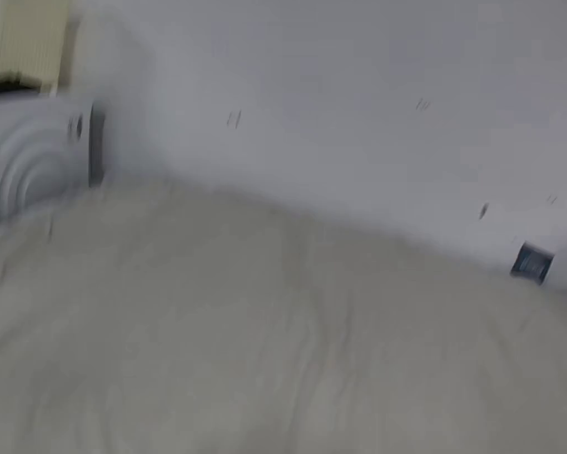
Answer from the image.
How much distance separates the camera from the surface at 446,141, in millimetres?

1019 millimetres

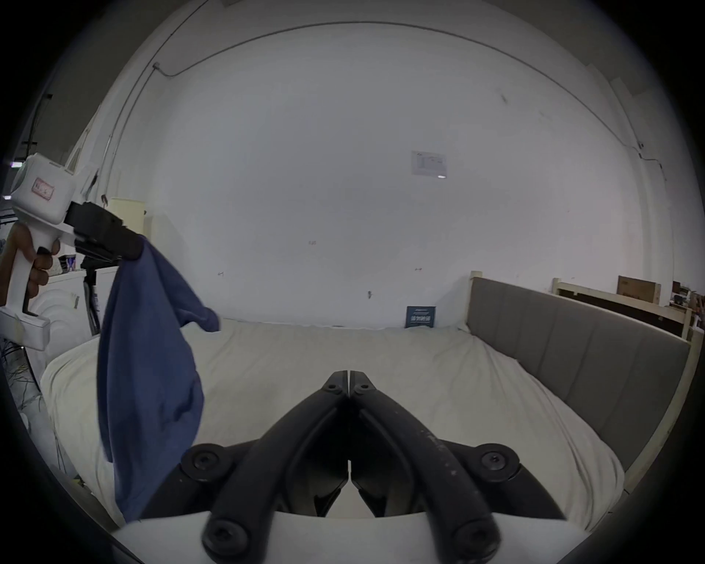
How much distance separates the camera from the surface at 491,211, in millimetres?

1085 millimetres

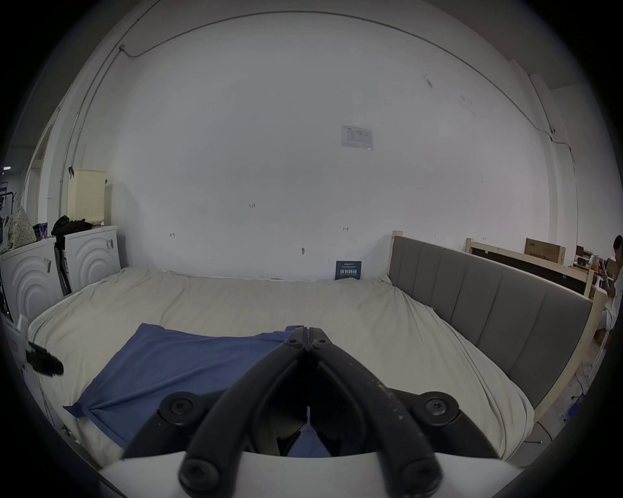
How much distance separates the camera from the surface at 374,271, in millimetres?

1250 millimetres

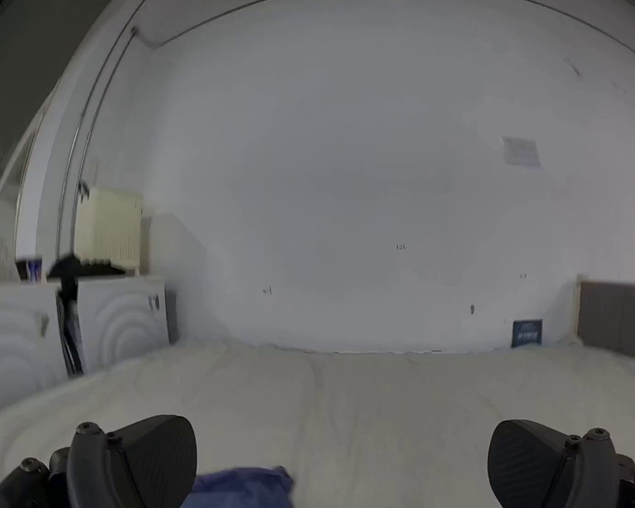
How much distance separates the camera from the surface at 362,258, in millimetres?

1173 millimetres

